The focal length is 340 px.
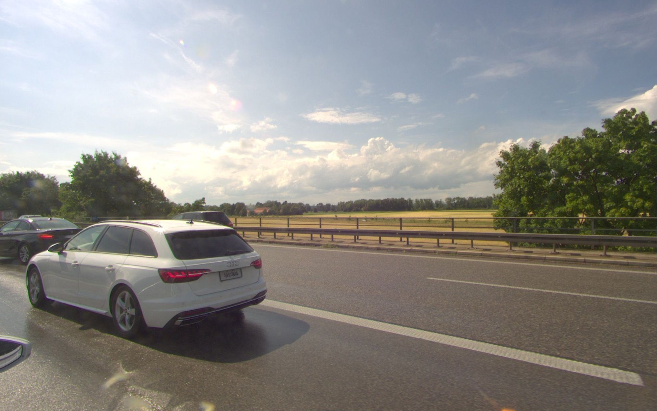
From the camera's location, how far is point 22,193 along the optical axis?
181 feet

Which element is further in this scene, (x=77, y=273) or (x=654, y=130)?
(x=654, y=130)

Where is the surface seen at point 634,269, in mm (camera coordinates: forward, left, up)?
(9540, -8690, -1563)

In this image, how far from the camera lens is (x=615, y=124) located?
52.5 feet

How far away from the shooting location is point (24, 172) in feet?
184

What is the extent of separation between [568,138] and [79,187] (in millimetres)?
48285

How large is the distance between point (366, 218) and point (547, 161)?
1047 centimetres

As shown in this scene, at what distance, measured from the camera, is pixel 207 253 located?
163 inches

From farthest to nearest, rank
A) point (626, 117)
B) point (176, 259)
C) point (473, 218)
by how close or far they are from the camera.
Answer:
point (626, 117) → point (473, 218) → point (176, 259)

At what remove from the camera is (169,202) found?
46.1 m

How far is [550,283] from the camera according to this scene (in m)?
7.20

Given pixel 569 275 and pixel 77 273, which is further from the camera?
pixel 569 275

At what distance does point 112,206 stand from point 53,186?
23.9 meters

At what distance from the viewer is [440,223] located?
48.0 feet

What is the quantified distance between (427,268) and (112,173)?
42142 millimetres

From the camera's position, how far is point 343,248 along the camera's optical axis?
574 inches

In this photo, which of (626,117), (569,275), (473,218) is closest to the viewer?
(569,275)

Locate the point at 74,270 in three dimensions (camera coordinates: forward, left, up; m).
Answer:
(4.81, 3.64, -0.81)

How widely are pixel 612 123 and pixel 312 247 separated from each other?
15343 mm

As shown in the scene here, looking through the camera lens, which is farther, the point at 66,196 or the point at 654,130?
the point at 66,196

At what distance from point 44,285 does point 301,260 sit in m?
6.83

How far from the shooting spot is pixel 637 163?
48.4 ft

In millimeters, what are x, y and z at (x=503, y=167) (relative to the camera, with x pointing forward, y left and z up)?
(19507, -10115, 2470)
